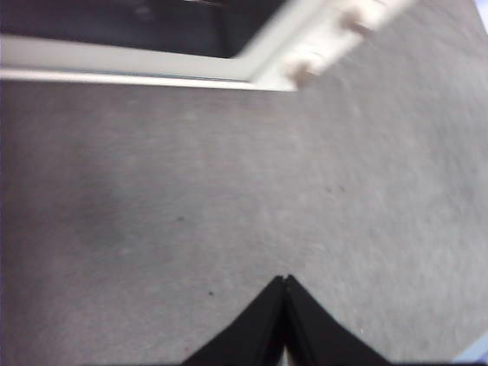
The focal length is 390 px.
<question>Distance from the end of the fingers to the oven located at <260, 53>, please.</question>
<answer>Approximately 11.2 inches</answer>
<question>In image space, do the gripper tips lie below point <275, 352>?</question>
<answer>No</answer>
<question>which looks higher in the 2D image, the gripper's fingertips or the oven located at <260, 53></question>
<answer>The oven located at <260, 53></answer>
